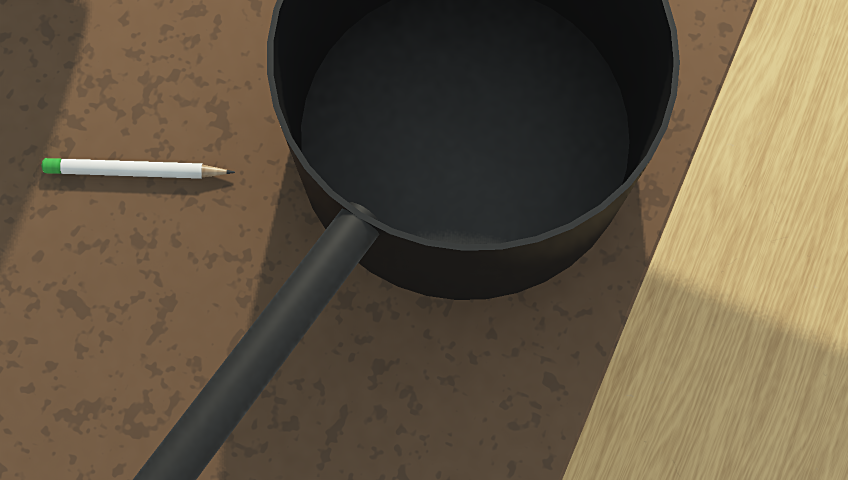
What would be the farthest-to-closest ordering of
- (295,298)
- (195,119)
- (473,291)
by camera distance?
(195,119) → (473,291) → (295,298)

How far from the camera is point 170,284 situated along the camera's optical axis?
674 mm

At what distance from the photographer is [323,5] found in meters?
0.659

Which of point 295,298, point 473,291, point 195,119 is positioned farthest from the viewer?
point 195,119

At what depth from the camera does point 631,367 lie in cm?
140.6

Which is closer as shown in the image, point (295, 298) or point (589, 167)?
point (295, 298)

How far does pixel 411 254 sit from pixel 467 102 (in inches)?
5.68

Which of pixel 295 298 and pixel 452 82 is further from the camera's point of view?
pixel 452 82

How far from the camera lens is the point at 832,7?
153.1 centimetres

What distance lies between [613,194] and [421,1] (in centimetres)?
21.1

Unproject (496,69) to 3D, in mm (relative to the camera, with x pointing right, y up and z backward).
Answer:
(42, 99, -705)

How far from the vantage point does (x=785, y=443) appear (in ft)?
4.535

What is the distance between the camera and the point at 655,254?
1.443 meters

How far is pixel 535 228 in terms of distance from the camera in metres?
0.679

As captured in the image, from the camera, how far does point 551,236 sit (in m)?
0.562

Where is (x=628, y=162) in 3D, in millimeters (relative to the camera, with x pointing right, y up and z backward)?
(115, 44, -685)

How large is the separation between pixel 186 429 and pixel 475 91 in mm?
282

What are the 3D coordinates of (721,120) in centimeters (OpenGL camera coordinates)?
(36.5, 14.7, -148.9)

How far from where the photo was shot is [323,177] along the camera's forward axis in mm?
687

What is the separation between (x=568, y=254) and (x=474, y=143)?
99mm

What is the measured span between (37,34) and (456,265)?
304 mm

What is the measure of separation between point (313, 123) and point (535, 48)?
13.7cm
